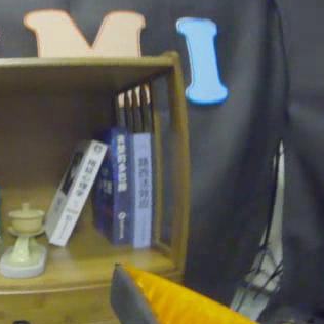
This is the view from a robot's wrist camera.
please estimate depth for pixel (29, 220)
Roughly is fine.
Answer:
68 cm
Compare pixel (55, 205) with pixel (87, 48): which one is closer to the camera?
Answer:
pixel (55, 205)
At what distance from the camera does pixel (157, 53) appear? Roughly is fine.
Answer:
99 cm
